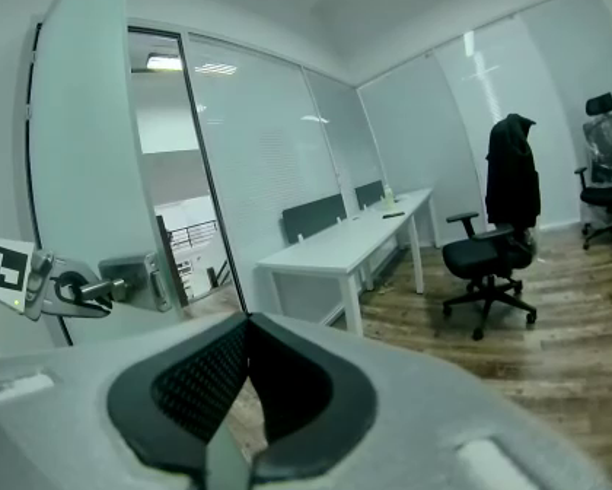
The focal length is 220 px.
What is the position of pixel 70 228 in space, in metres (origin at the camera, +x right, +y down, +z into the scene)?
(-0.905, -0.015, 0.555)

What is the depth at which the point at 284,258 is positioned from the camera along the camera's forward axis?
1.195 meters

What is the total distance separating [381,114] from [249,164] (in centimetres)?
218.6

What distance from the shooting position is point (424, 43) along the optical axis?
5.952 feet

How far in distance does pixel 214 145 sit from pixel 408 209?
149.3 centimetres

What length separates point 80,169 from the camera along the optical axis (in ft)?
1.837

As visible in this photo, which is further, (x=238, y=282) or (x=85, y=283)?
(x=238, y=282)

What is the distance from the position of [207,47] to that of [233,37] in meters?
0.306

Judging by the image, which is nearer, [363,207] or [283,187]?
[283,187]

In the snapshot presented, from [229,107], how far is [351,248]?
3.604 feet

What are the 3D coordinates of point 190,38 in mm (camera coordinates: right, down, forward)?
(-676, -1294, 863)

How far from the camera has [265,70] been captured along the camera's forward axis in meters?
1.357

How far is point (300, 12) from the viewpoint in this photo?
1784 millimetres

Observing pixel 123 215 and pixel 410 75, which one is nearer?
pixel 123 215

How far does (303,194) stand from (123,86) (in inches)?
53.11

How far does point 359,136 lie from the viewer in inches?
94.47

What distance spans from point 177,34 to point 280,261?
1530 mm

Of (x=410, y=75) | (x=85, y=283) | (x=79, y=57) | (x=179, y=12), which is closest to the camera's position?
(x=85, y=283)

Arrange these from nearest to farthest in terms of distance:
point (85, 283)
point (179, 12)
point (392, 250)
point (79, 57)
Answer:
point (85, 283) → point (79, 57) → point (179, 12) → point (392, 250)

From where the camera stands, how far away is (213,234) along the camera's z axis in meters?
1.065

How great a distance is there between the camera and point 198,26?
2.914 feet

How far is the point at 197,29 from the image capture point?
2.842ft

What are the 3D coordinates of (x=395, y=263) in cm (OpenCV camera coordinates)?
(106.5, 23.3, 266.7)
